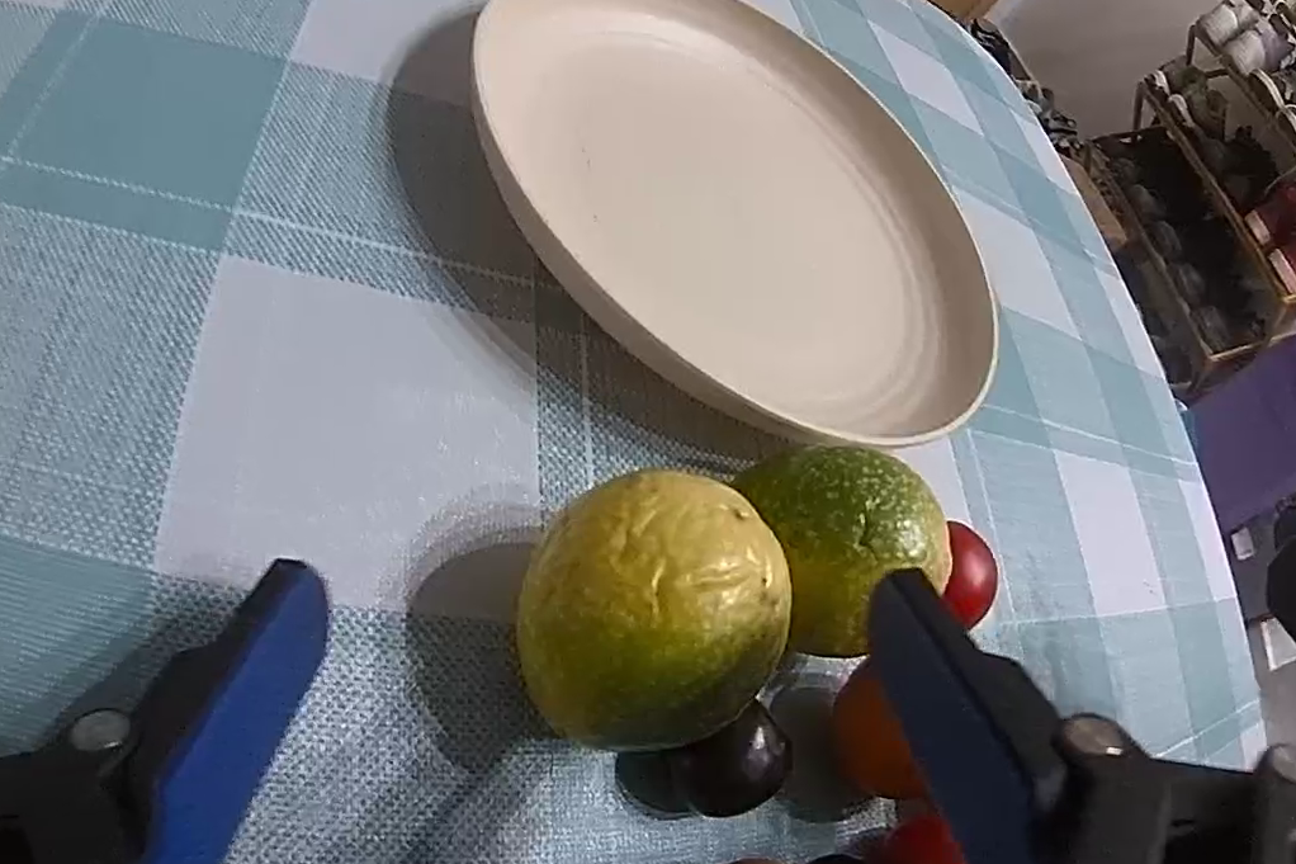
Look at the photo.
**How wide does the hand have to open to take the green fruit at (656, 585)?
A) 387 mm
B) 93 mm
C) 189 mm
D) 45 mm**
D) 45 mm

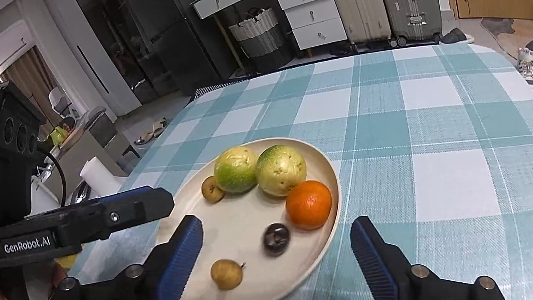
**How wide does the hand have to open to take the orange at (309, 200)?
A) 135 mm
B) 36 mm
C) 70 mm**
B) 36 mm

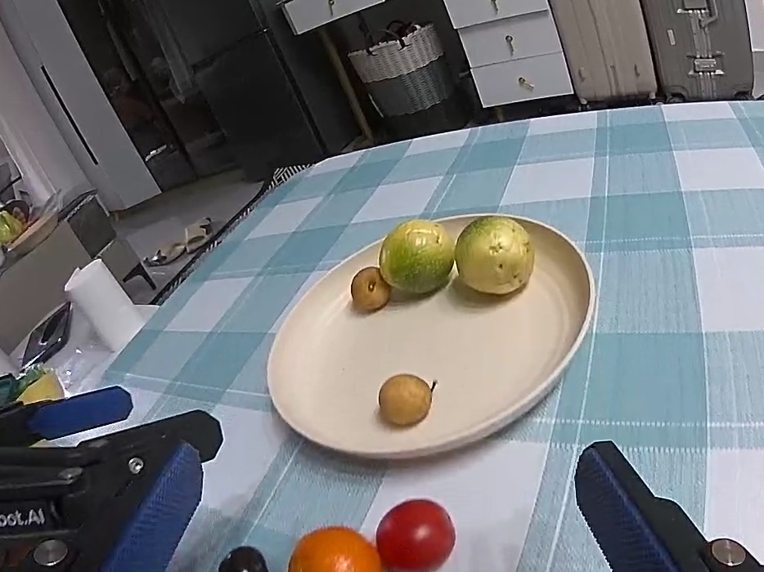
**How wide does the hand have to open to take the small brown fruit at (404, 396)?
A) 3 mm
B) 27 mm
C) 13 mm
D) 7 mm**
B) 27 mm

